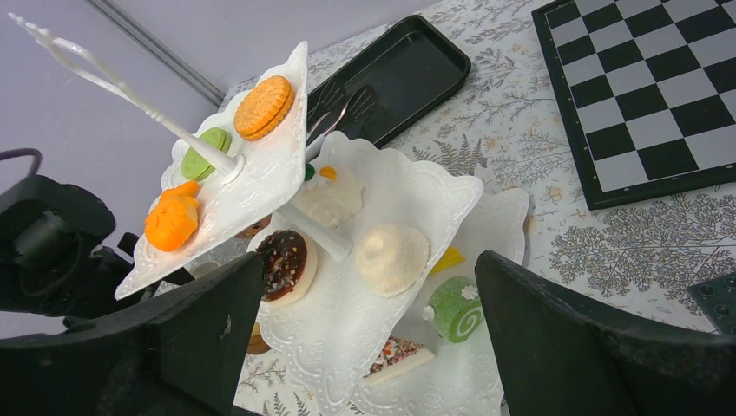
- Someone faces the lens and wants the orange cookie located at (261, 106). Starting from the round white cake, which way should they reach, their right or left?
- Right.
- Which word, right or left, makes 'the orange cookie is not to the ___ of the gripper' false from the camera's view?
- Left.
- If y grows downward from the top of the photo, does the round white cake have a smaller y than the orange cookie?
- No.
